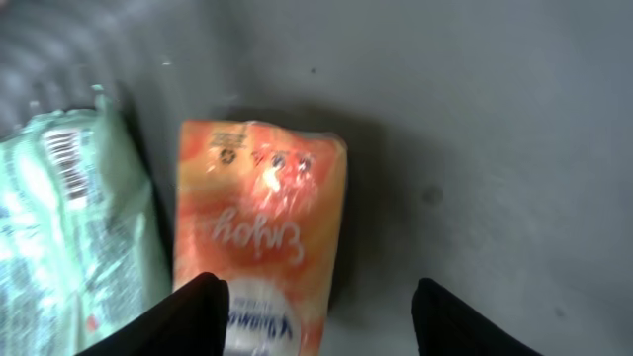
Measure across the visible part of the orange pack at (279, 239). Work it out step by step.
Actual size: about 5.3 cm
Edges: (176, 235), (336, 242)
Size in pixels = sqrt((336 - 176)^2 + (242 - 235)^2) = 160 px
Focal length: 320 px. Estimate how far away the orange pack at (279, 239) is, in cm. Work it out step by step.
Distance from the camera = focal length * actual size / size in pixels = 320 * 5.3 / 160 = 10.6 cm
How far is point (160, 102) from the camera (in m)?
0.125
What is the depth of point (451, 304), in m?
0.074
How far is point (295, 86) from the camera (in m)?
0.117
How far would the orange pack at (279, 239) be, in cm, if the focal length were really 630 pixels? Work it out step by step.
Distance from the camera = focal length * actual size / size in pixels = 630 * 5.3 / 160 = 20.9 cm
